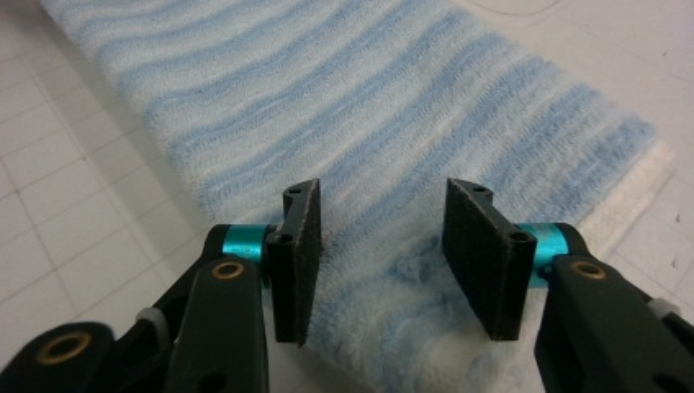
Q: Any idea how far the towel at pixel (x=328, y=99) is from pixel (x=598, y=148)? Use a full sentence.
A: Taking depth into account, the towel at pixel (x=328, y=99) and pixel (x=598, y=148) are 10.2 cm apart.
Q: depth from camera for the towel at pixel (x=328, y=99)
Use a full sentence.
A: From the lens, the towel at pixel (x=328, y=99) is about 15.0 cm away.
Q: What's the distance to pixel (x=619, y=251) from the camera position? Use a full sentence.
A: Measured from the camera, pixel (x=619, y=251) is 11.9 cm away.
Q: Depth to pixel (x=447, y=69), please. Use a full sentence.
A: The distance from the camera to pixel (x=447, y=69) is 15.5 cm.
